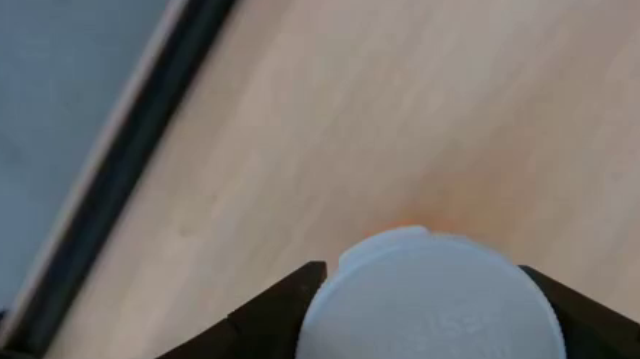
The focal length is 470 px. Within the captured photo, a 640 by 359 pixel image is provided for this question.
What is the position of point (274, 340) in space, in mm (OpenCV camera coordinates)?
(-7, 24, 70)

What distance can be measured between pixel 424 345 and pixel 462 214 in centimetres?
8.2

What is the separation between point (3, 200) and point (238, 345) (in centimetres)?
129.7

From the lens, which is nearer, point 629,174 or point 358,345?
point 358,345

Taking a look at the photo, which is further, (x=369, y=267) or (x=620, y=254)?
(x=620, y=254)

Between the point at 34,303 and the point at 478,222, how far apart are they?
0.303 meters

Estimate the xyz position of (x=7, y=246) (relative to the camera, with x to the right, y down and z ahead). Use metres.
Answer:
(-0.711, 0.157, 1.156)

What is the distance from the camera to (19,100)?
1144 millimetres

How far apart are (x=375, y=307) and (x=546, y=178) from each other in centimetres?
9.3

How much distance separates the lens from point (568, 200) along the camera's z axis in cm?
13.7

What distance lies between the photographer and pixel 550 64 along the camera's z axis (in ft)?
0.449

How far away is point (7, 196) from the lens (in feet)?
3.788

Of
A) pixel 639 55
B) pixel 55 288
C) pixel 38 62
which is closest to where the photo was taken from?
pixel 639 55

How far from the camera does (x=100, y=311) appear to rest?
30.4 centimetres

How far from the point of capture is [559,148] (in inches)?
5.39

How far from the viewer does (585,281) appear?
0.448ft

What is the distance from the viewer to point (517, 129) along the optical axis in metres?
0.140

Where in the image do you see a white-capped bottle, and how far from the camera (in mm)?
(433, 349), 70 mm
